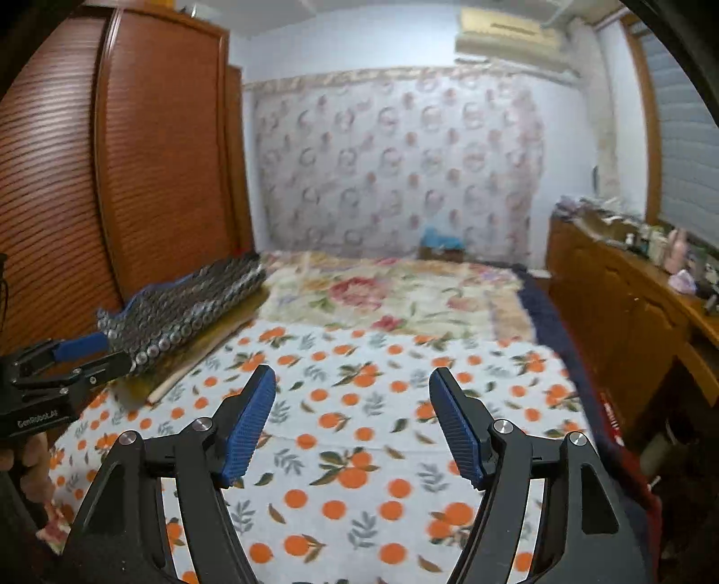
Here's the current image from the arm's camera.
(1) Quick one: depth of the spot at column 468, row 133? Tell me briefly.
Solution: 162 cm from the camera.
(2) Quick one: depth of the spot at column 475, row 337? Tell me briefly.
Solution: 85 cm from the camera.
(3) Quick one: depth of the spot at column 416, row 156? Tell me briefly.
Solution: 181 cm from the camera.
(4) Quick one: depth of the spot at column 312, row 292? Tell me briefly.
Solution: 121 cm from the camera.
(5) Quick one: depth of the spot at column 394, row 143? Tell me briefly.
Solution: 180 cm from the camera.
(6) Quick one: depth of the spot at column 548, row 116? Tell me briefly.
Solution: 135 cm from the camera.
